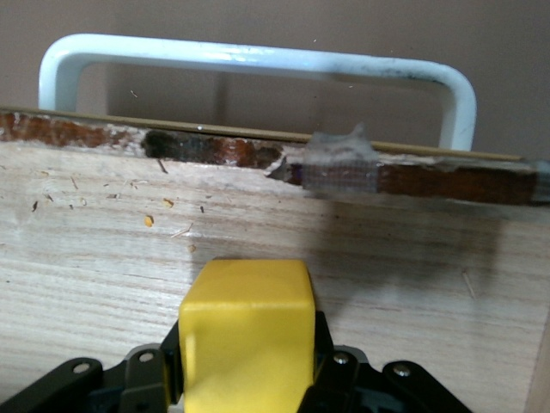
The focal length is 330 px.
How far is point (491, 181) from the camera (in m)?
0.087
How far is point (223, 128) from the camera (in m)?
0.110
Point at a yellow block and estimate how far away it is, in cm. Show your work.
Position in the image: (247, 311)
Opposite edges: (180, 336), (314, 336)
Size in the image = 314 - 180 = 134 px
True size ≈ 5.2 cm
Distance = focal length × true size / size in the image = 330 × 5.2 / 134 = 12.8 cm
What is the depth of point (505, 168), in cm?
8.6
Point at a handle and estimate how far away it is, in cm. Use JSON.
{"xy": [73, 52], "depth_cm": 12.6}
